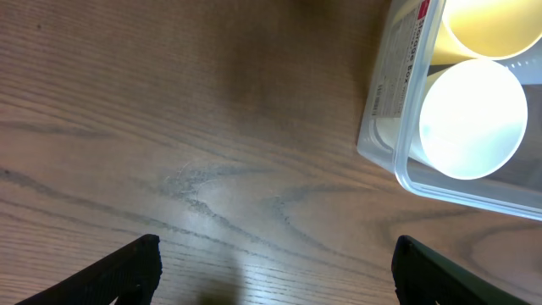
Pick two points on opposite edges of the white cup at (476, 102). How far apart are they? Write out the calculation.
Actual span ~ 7.6 cm
Edges: (457, 178), (487, 60)
Span in the image = sqrt((487 - 457)**2 + (178 - 60)**2) = 122 px
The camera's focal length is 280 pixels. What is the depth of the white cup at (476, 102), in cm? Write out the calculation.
Distance = focal length * actual span / span in the image = 280 * 7.6 / 122 = 17.4 cm
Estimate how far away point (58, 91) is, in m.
0.232
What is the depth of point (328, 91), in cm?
25.5
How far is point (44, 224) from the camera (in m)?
0.246
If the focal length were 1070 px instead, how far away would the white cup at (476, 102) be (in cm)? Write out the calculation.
Distance = focal length * actual span / span in the image = 1070 * 7.6 / 122 = 66.7 cm
